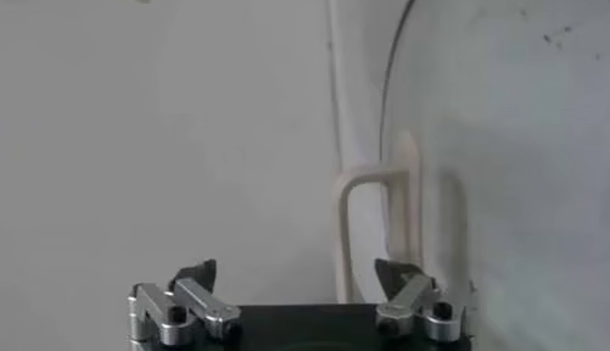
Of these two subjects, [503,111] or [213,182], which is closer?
[503,111]

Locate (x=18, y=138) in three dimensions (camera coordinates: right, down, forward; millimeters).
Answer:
(-440, -57, 580)

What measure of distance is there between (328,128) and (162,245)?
322 mm

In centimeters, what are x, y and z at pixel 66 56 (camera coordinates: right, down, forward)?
(-35.2, -17.5, 56.1)

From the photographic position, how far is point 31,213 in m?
0.605

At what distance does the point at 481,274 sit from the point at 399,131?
0.406ft

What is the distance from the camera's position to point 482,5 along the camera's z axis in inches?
7.26

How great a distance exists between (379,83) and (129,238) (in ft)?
1.544

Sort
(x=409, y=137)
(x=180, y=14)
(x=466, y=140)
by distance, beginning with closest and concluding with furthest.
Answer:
(x=466, y=140), (x=409, y=137), (x=180, y=14)

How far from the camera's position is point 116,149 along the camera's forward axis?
594 millimetres

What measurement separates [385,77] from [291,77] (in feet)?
0.879

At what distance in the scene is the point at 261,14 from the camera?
57.2cm

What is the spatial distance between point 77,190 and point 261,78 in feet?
1.106

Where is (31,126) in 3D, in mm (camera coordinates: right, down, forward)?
(-418, -75, 578)

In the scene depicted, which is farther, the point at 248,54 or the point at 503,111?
the point at 248,54

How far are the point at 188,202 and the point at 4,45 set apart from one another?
1.162ft

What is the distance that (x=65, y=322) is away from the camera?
0.646m

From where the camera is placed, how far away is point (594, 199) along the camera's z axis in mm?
137

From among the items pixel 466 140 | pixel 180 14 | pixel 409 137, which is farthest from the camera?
pixel 180 14

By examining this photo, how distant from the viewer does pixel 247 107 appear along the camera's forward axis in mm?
597

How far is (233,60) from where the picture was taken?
1.909 ft

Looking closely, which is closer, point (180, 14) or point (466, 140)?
point (466, 140)

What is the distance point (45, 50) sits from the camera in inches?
21.91
